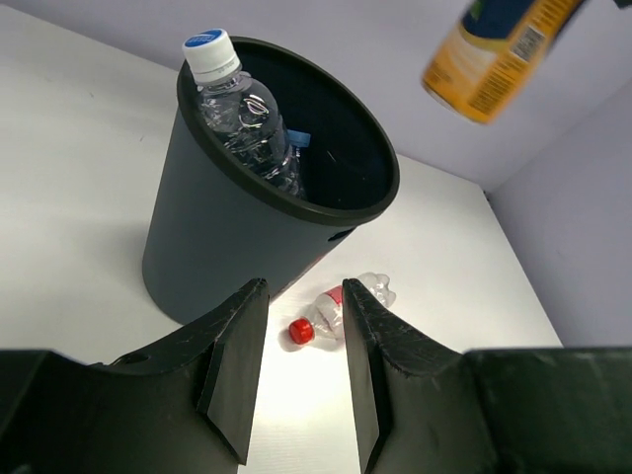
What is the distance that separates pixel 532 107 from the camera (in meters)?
0.86

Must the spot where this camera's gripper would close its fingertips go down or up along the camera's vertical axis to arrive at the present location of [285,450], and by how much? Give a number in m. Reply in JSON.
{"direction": "down", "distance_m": 0.201}

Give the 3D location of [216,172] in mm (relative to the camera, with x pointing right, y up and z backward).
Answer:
(-66, 45, -249)

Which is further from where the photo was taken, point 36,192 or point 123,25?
point 123,25

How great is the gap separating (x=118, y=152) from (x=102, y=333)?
9.77 inches

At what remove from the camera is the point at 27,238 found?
0.39 m

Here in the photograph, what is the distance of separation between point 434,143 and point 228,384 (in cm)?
91.0

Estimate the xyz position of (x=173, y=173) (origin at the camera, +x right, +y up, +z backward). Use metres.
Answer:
(-0.111, 0.053, -0.294)

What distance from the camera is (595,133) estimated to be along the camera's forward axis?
0.87m

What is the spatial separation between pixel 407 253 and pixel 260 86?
0.50 metres

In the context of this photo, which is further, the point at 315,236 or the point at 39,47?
the point at 39,47

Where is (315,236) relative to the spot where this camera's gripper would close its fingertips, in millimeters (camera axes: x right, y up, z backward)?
(4, 21, -132)

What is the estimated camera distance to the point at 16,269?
0.37 m

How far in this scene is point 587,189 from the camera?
0.86m

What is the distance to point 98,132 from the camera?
0.51 metres

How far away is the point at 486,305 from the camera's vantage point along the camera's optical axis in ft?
2.42

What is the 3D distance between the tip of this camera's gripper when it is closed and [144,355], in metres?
0.08

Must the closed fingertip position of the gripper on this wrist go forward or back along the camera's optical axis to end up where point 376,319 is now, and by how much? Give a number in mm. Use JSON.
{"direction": "back", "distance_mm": 50}

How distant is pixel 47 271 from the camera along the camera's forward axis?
1.247ft

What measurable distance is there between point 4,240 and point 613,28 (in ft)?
3.35

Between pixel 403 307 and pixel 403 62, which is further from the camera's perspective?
pixel 403 62

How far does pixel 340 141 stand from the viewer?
0.39 meters

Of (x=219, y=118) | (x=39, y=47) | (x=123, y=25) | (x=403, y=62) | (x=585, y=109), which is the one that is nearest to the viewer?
(x=219, y=118)

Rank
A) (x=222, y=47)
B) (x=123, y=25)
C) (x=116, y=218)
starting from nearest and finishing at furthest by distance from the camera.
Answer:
(x=222, y=47) → (x=116, y=218) → (x=123, y=25)

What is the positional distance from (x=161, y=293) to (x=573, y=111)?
96.2 cm

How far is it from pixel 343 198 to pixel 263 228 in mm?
134

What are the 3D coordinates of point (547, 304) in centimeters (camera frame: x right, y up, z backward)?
(53.3, -14.4, -89.1)
